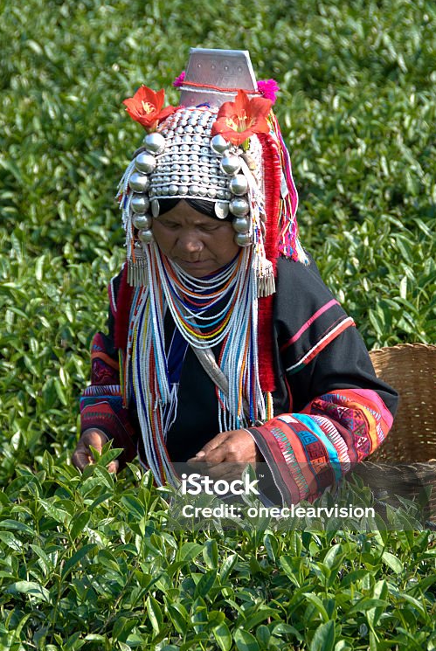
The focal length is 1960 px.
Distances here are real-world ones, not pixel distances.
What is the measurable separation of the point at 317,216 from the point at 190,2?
14.8 ft

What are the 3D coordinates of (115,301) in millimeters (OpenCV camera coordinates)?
(-312, -75, 5987)

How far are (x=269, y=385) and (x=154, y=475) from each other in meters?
0.53

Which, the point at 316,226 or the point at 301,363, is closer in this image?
the point at 301,363

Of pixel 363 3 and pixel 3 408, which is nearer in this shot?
pixel 3 408

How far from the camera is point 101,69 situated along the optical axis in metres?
11.5

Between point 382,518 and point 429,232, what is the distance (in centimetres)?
337

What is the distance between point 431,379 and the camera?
258 inches

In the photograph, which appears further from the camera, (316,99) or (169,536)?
(316,99)

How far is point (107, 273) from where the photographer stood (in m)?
8.40

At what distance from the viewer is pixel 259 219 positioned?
17.4 ft

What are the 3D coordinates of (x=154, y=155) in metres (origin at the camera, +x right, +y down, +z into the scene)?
(-0.17, -0.45, 5.19)

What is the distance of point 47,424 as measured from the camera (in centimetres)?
718

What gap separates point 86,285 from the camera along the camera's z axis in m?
8.12

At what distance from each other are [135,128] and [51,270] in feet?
5.96

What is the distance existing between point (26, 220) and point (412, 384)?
3.20m

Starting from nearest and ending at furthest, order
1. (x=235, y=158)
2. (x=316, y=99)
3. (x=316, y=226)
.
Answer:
(x=235, y=158) < (x=316, y=226) < (x=316, y=99)

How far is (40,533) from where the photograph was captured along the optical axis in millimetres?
4677

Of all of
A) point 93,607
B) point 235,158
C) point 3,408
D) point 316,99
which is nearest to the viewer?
point 93,607

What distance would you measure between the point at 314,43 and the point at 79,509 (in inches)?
282

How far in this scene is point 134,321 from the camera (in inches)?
229

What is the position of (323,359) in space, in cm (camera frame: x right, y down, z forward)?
(29, 9, 546)

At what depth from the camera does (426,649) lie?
3.90m
